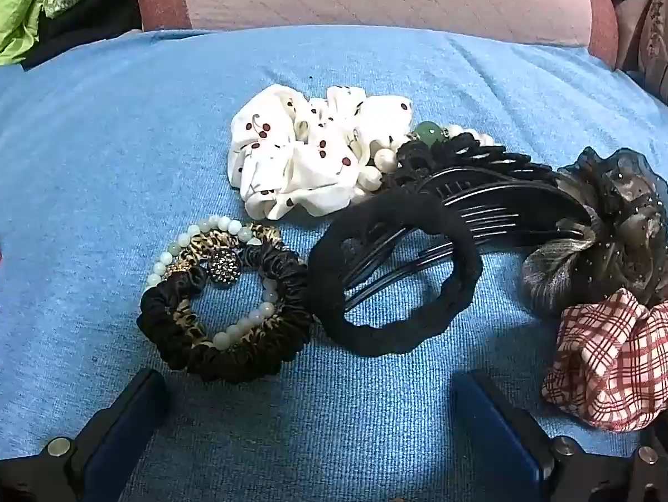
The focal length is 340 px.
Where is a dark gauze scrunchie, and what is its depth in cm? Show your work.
Pixel: (425, 213)
Edge pixels: (329, 337), (450, 209)
Size in pixels = √((450 − 329)² + (337 − 209)²) = 176 px
Physical size ≈ 5.2 cm
Distance = focal length × physical size / size in pixels = 340 × 5.2 / 176 = 10.0 cm
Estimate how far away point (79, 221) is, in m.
0.15
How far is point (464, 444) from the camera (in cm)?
9.0
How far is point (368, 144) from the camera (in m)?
0.12
